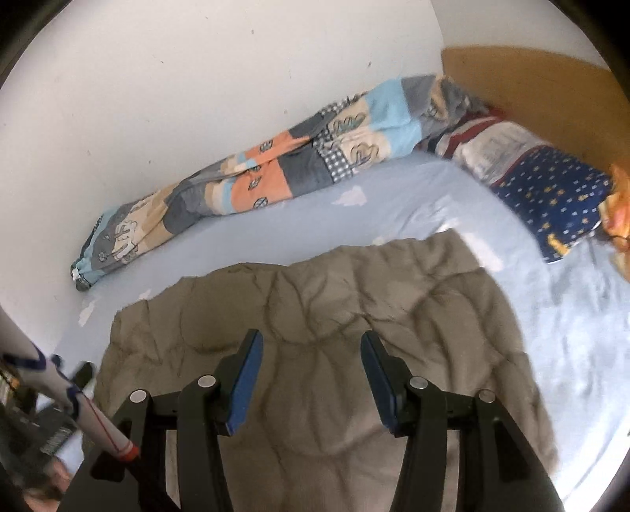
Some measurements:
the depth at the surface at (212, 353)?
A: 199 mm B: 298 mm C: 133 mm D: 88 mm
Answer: A
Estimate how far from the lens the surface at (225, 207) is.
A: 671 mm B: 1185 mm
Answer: A
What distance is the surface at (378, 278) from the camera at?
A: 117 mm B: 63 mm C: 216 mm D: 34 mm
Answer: C
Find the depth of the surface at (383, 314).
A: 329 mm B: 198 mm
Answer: B
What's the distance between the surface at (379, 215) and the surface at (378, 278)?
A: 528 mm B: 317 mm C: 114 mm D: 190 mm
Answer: B
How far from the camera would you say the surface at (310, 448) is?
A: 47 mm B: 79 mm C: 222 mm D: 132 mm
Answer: D
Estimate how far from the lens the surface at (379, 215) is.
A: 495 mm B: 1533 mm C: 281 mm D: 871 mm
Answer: A
